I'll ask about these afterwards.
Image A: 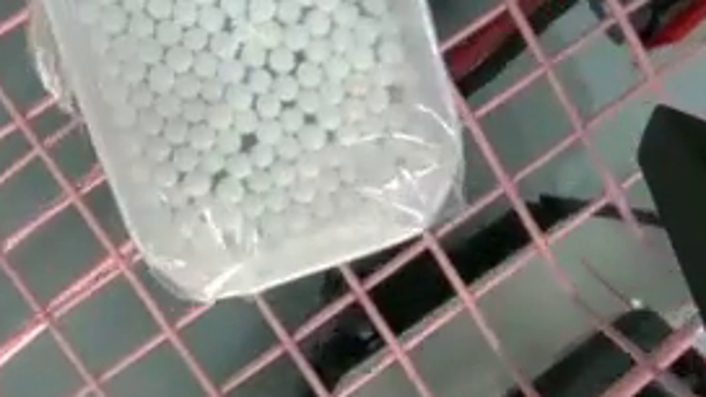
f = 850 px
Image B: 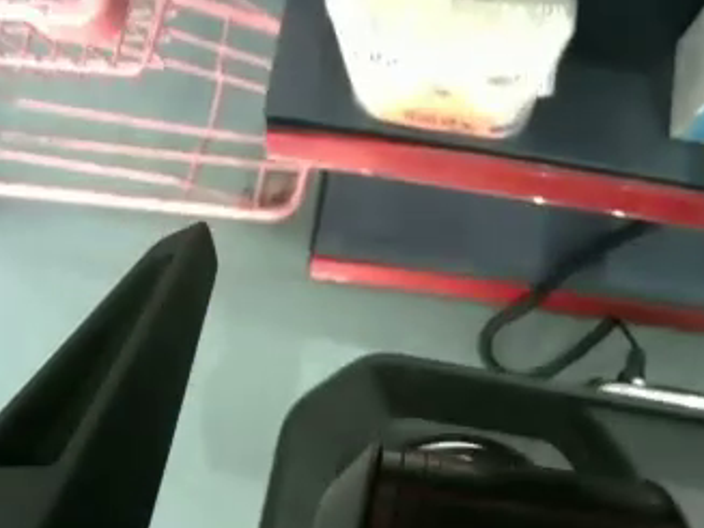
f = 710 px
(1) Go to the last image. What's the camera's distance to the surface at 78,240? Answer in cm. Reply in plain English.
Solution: From where the picture was taken, the surface at 78,240 is about 115.6 centimeters away.
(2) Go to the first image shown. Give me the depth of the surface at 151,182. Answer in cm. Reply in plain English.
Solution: The surface at 151,182 sits 14.2 centimeters from the camera.
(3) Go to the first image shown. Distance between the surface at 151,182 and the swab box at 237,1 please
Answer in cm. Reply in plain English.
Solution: The estimated distance from the swab box at 237,1 to the surface at 151,182 is 3.4 centimeters.
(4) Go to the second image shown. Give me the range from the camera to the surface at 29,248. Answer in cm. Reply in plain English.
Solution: From where the picture was taken, the surface at 29,248 is about 116.1 centimeters away.
